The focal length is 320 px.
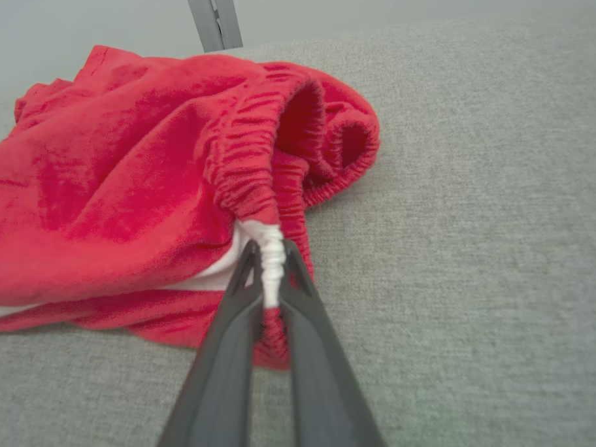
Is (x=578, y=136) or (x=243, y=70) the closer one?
(x=243, y=70)

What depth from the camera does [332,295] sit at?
116 mm

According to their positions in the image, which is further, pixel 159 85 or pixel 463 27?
pixel 463 27

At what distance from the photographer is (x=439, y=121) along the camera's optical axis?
17.2 centimetres

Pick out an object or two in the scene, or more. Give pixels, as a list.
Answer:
- bunched elastic waistband (247, 163)

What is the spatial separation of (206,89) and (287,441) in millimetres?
118

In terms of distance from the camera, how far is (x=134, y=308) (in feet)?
0.358

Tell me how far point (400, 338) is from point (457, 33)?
9.63 inches

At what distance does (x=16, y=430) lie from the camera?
0.315 ft

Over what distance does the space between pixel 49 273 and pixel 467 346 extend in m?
0.137

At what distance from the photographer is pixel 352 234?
0.429ft

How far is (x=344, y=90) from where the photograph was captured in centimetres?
13.4

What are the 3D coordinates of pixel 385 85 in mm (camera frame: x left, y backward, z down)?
(-52, -200, -83)

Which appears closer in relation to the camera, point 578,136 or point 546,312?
point 546,312

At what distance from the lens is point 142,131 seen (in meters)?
0.117

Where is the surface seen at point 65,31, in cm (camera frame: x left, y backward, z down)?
(43.2, -54.2, -36.0)

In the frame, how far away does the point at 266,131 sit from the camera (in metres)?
0.094

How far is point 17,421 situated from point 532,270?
0.182 m
